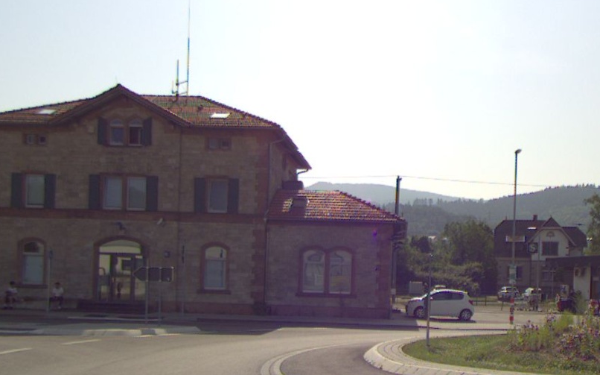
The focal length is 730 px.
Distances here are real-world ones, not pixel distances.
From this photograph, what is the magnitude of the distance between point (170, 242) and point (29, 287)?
7.26 meters

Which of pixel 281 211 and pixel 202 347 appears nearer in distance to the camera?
pixel 202 347

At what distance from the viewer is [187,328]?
25.6 meters

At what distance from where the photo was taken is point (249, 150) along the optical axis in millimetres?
36266

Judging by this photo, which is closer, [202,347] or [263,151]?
[202,347]

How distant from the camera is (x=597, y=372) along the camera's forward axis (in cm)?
1013

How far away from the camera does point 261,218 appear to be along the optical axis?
35.5m

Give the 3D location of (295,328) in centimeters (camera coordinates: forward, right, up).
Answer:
(2592, -16, -481)

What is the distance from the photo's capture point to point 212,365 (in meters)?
14.7

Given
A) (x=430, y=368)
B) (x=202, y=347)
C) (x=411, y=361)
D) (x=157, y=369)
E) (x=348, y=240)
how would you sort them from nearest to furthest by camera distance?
(x=430, y=368), (x=411, y=361), (x=157, y=369), (x=202, y=347), (x=348, y=240)

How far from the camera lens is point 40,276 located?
37.0 m

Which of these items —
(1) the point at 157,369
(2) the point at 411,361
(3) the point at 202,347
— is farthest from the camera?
(3) the point at 202,347

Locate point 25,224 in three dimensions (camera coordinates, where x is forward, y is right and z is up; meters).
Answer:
(37.31, -13.24, -1.84)

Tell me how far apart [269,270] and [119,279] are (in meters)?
7.22

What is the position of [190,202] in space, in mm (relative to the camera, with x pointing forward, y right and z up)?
(36370, -5208, -752)

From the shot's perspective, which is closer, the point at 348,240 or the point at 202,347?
the point at 202,347

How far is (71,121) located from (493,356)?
28.2 metres

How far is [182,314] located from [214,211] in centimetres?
580

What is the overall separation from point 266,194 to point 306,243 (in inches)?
129

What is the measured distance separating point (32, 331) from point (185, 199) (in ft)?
43.2

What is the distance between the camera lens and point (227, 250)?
118 ft

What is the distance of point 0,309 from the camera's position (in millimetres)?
32856

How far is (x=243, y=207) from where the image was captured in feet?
118
